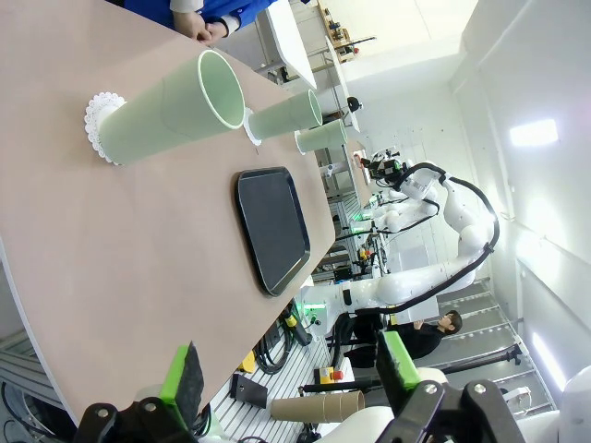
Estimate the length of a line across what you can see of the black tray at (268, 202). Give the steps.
True size ≈ 25.8 cm
Edges: (258, 170), (289, 279)
Size in the image = √((289 − 258)² + (279 − 170)²) = 113 px
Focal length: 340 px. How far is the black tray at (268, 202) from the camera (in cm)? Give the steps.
Depth = focal length × true size / size in the image = 340 × 25.8 / 113 = 77.6 cm
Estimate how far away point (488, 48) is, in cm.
311.7
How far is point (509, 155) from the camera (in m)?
3.398
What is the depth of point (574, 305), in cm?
226.4
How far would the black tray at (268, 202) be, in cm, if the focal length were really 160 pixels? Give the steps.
Depth = focal length × true size / size in the image = 160 × 25.8 / 113 = 36.5 cm
